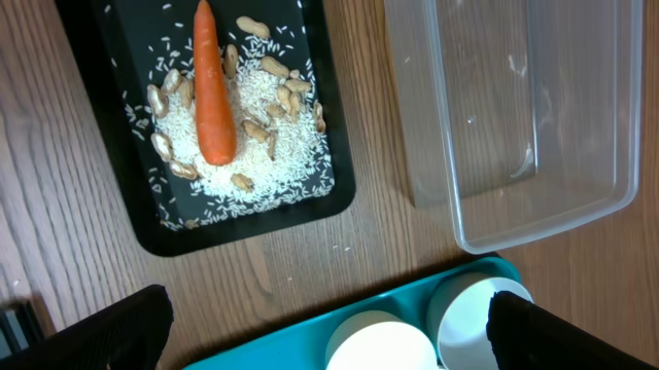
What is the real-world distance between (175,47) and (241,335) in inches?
10.99

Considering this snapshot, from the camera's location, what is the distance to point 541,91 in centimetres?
36.3

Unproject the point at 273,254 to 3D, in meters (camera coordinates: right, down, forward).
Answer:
(-0.057, 0.069, 0.334)

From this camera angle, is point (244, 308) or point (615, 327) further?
point (615, 327)

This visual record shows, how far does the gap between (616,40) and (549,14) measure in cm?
8.0

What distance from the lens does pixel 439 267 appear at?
382 mm

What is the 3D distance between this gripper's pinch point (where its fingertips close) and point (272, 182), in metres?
0.230

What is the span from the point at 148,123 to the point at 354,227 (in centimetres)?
21.5

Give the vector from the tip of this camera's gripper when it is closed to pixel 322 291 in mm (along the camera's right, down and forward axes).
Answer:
(-8, 78, 258)

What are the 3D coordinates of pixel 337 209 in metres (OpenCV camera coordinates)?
(0.006, 0.022, 0.315)

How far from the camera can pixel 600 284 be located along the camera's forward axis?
0.446m

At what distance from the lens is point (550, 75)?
35.2cm

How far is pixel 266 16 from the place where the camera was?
0.954 feet

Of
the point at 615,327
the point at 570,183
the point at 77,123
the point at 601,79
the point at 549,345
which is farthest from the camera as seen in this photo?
the point at 615,327

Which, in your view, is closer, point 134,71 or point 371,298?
point 134,71

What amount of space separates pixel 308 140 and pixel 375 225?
115mm

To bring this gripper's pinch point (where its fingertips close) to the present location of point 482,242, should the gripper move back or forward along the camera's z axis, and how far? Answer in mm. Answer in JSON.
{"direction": "forward", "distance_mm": 181}

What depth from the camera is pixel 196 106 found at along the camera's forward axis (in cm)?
27.2

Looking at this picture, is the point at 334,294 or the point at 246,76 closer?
the point at 246,76

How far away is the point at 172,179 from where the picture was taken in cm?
29.6

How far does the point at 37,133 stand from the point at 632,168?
505 mm

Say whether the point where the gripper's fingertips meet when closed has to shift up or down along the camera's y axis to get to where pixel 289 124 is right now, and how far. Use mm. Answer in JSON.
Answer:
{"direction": "up", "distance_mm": 89}

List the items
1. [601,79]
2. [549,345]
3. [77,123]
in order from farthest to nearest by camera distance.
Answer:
[601,79] → [77,123] → [549,345]

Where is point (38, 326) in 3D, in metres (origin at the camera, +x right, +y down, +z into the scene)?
(-0.257, 0.124, 0.292)

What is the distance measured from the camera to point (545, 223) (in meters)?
0.289

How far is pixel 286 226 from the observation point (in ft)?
0.998

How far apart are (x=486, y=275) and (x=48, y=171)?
420 millimetres
